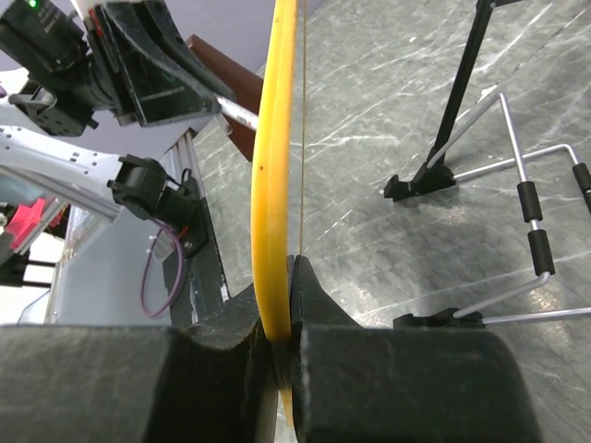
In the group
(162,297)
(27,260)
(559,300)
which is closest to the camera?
(559,300)

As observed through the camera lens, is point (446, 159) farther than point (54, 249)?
No

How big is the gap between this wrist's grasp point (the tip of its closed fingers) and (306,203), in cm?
36.1

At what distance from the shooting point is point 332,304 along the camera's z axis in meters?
0.094

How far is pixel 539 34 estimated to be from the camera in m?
0.400

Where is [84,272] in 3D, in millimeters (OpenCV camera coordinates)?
(-536, 131, 884)

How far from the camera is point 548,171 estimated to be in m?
0.327

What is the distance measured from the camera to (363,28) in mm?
625

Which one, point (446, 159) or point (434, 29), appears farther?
point (434, 29)

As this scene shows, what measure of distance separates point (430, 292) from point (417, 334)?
33.4cm

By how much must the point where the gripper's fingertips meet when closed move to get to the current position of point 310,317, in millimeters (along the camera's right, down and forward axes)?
(7, 4, -66)

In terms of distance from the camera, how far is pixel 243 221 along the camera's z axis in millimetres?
582

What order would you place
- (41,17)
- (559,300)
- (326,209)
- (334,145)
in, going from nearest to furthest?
(559,300)
(41,17)
(326,209)
(334,145)

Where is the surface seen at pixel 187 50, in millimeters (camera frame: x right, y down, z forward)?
(-101, -148, 316)

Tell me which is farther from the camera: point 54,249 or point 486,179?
point 54,249

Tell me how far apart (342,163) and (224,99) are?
0.237 metres

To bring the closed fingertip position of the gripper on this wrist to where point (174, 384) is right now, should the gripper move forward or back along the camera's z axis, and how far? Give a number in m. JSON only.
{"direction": "back", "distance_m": 0.114}

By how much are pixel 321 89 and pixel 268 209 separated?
58.7 centimetres

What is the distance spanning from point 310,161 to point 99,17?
12.61 inches

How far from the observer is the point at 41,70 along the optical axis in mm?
340

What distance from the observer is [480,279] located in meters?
0.322

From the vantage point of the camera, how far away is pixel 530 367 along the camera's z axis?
0.888 feet

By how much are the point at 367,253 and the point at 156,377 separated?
0.387 m

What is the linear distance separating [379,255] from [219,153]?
460mm

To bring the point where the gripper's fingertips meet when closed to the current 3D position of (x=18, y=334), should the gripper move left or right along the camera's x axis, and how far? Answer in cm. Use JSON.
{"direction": "left", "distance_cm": 2.1}

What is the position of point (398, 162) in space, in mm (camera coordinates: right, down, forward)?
(116, -69, 440)

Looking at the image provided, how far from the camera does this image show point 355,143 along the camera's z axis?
0.502 metres
